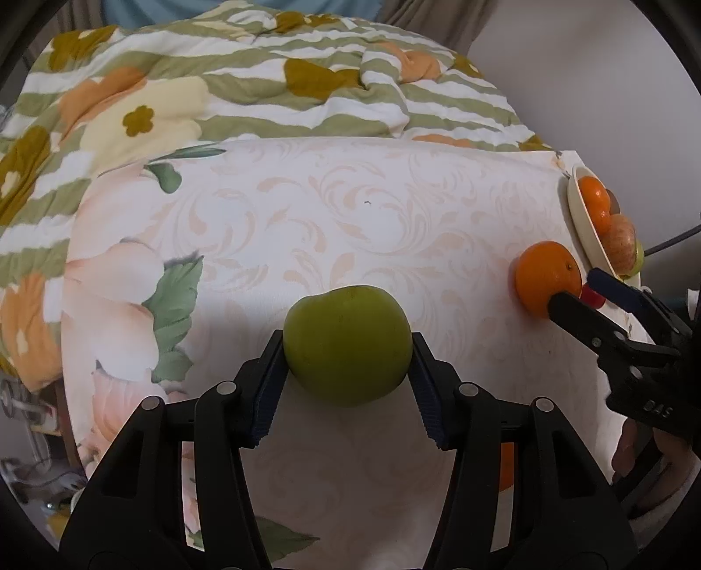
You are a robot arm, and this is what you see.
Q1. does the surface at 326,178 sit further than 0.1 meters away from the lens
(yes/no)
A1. yes

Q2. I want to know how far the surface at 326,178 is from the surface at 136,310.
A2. about 0.141 meters

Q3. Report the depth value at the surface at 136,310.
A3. about 0.110 meters

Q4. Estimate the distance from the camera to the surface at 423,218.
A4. about 0.176 meters

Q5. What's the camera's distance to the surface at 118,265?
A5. about 0.114 meters

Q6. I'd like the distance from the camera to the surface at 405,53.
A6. about 0.595 meters

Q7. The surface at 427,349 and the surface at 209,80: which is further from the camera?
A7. the surface at 209,80

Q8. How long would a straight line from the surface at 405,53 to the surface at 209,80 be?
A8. about 0.554 meters

